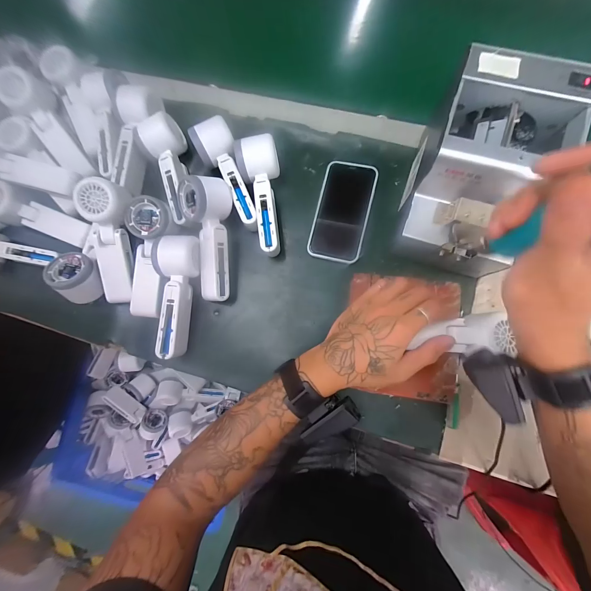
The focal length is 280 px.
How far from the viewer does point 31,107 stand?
40.5 centimetres

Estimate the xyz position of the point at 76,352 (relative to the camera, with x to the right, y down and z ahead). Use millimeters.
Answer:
(-505, 131, 649)

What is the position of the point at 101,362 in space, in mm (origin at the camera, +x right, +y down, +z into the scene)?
(-476, 165, 692)

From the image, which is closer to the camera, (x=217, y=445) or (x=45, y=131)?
(x=217, y=445)

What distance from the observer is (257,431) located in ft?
1.00

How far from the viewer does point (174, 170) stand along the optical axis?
39.4cm

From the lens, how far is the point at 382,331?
0.939 ft

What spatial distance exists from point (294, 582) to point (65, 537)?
129.0 cm

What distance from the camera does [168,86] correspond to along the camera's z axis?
1.430 feet

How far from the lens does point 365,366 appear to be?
11.46 inches

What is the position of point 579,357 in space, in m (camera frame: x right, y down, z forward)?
(0.205, 0.044, 0.203)

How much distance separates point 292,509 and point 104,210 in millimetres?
521

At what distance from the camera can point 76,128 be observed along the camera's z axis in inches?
17.04

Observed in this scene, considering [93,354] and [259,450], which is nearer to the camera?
[259,450]

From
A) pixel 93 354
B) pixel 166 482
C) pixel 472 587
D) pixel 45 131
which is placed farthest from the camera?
pixel 472 587

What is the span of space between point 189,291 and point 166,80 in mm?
331

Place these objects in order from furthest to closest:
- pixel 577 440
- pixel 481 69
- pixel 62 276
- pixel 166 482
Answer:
1. pixel 62 276
2. pixel 166 482
3. pixel 481 69
4. pixel 577 440

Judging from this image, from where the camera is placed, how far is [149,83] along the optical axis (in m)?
0.42

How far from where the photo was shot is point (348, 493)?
0.46 m

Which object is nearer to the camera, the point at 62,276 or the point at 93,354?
the point at 62,276

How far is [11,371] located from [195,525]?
0.45 meters

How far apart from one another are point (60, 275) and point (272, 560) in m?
0.41

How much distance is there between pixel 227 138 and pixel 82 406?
2.500ft
